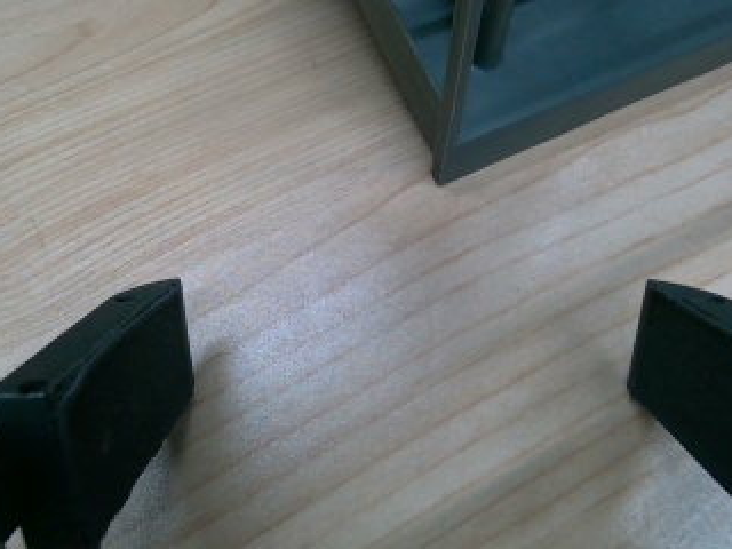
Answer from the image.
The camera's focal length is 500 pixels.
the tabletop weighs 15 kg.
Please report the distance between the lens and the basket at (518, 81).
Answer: 0.115 m
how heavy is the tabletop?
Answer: 15 kg
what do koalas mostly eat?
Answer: they mostly eat eucalyptus leaves.
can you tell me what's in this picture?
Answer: two black gripper fingers are over a light wooden surface, with the corner of a dark grey-green open container at the top right.
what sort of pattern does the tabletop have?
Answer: it has thin wood grain lines running diagonally across it.
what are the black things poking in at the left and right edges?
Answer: the gripper's fingers
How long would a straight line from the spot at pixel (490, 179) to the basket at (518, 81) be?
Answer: 0.023 m
